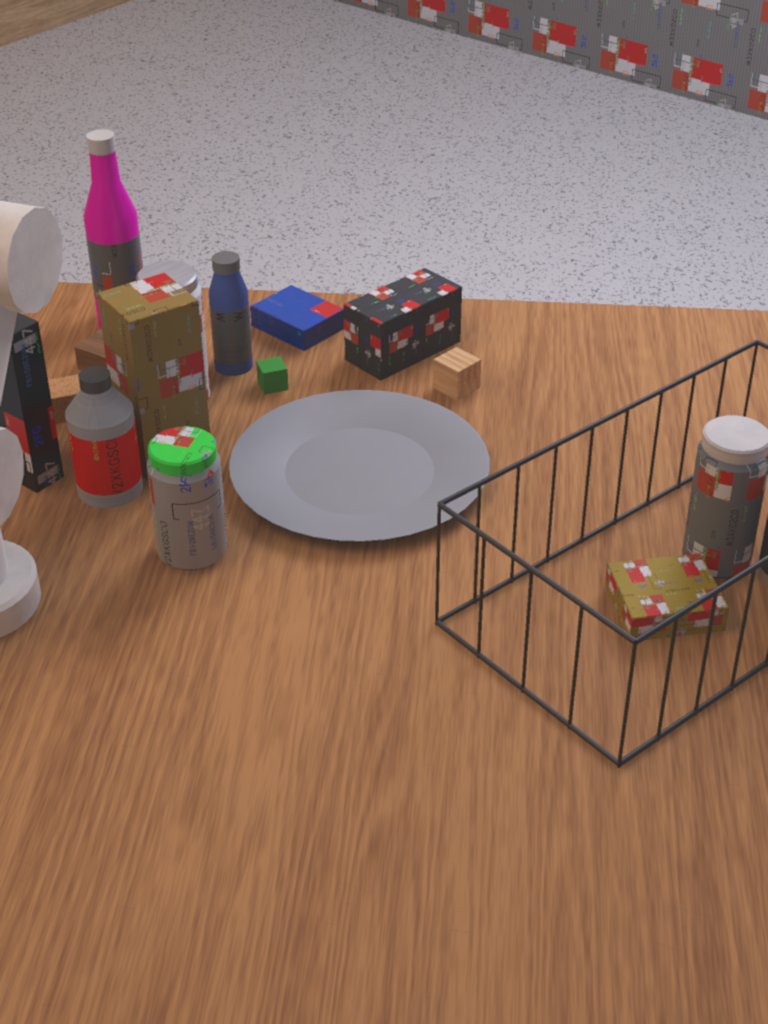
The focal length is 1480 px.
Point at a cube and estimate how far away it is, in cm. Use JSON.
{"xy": [272, 375], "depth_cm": 160.8}
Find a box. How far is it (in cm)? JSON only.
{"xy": [297, 317], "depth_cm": 169.7}
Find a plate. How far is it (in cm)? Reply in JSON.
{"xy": [357, 464], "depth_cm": 150.7}
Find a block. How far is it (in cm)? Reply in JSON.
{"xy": [456, 373], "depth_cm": 158.8}
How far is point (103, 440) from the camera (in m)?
1.410
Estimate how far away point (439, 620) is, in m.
1.316
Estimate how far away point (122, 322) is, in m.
1.393
